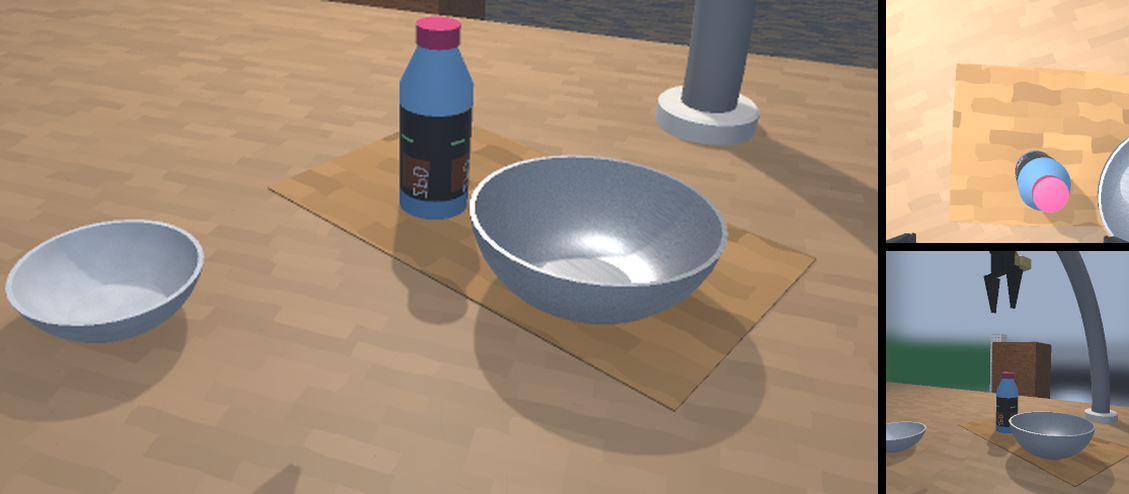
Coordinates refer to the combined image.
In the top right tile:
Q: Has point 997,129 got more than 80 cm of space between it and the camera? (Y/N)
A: N
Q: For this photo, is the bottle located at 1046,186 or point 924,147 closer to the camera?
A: the bottle located at 1046,186
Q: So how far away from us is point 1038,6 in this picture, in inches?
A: 15.4 in
